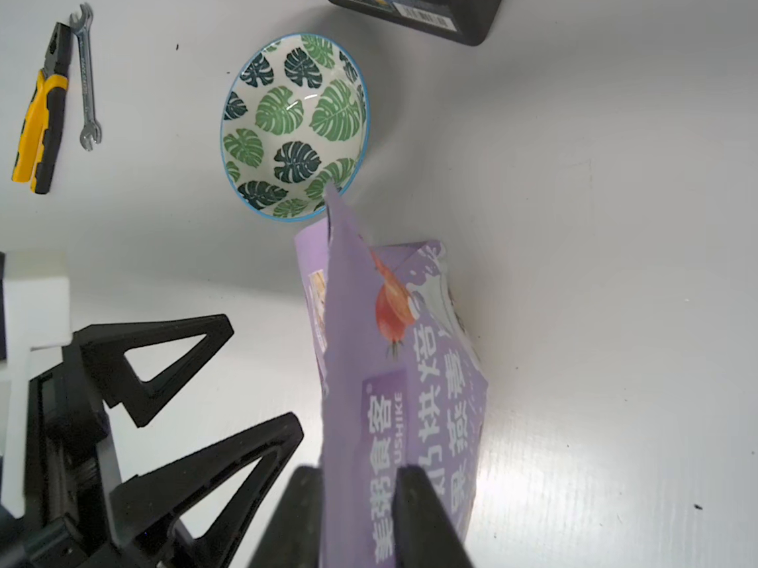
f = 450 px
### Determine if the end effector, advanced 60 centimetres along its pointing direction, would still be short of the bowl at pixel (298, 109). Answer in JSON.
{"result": false}

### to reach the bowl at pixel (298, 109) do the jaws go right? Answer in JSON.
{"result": false}

